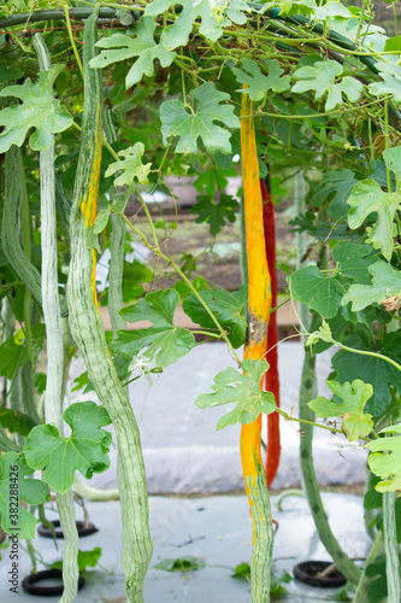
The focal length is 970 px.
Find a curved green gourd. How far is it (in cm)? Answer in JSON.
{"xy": [312, 479], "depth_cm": 227.7}
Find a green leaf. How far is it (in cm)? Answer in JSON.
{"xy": [71, 448], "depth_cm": 153.5}
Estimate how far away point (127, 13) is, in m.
1.559
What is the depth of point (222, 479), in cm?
322.9
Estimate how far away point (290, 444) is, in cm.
340.0
